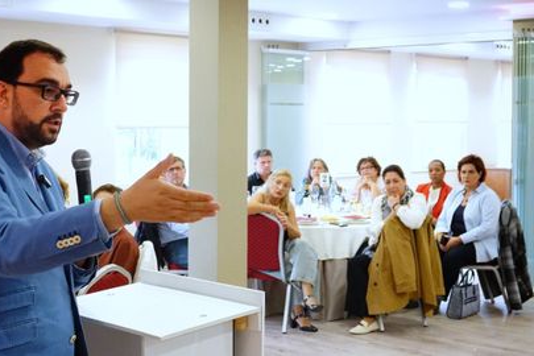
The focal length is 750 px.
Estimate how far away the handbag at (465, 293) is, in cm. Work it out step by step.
Edge pixels: (469, 268), (460, 319)
Physical span: about 41.0 cm
Apparent span = sqrt((469 - 460)^2 + (319 - 268)^2) = 52 px
Depth = focal length * physical span / apparent span = 750 * 41.0 / 52 = 591.3 cm
